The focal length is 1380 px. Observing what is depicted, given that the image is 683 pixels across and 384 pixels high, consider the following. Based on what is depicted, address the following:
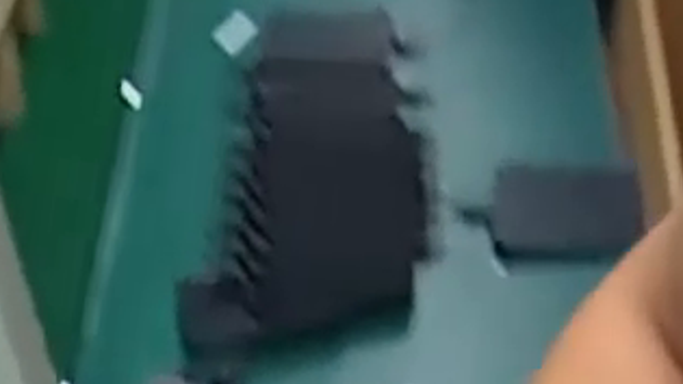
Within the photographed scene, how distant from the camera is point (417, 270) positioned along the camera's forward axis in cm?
87.1

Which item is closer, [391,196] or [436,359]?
[436,359]

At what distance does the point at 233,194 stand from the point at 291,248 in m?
0.069

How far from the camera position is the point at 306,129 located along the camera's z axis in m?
0.961

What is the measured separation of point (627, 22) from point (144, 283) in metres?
0.455

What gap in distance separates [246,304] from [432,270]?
0.403 feet

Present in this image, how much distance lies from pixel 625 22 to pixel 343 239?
0.374 metres

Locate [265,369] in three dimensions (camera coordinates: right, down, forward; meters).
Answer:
(-0.044, 0.103, 0.808)

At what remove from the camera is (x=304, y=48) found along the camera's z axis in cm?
100.7

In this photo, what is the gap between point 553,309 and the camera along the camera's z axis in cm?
85.1

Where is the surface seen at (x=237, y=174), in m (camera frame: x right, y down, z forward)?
(-0.070, -0.012, 0.934)

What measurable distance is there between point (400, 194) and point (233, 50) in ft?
0.760

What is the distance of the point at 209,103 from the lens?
39.70 inches

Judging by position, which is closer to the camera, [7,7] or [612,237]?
[612,237]

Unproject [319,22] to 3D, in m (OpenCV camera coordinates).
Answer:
(-0.016, -0.126, 1.032)

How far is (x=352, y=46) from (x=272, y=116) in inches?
3.68

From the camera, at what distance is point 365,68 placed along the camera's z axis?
3.310ft

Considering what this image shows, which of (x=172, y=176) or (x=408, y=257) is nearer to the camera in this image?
(x=408, y=257)

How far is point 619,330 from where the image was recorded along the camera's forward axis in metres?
0.445

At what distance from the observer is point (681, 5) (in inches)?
41.36

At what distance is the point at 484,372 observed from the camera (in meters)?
0.815
